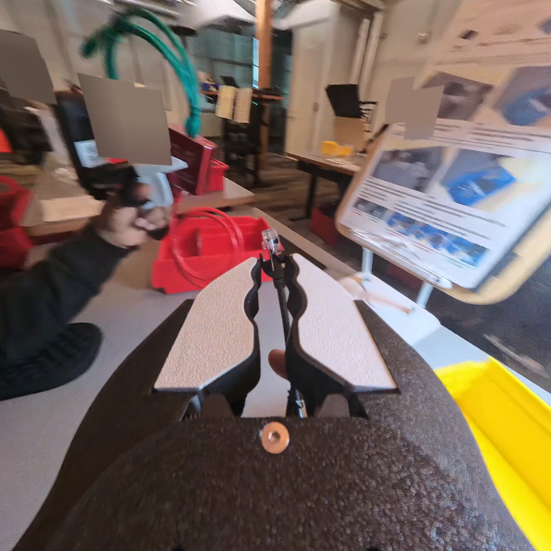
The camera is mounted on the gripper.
Judging by depth only, is the surface at x=523, y=211 nearer to the viewer than the surface at x=267, y=301? (Y/N)
=> Y.
Find the distance between the surface at x=232, y=186 and the camera. Give it in mm.
=> Around 1090 mm.
Let me check the distance from the surface at x=221, y=290 to the surface at x=267, y=301. Give it in mm.
=> Around 452 mm.
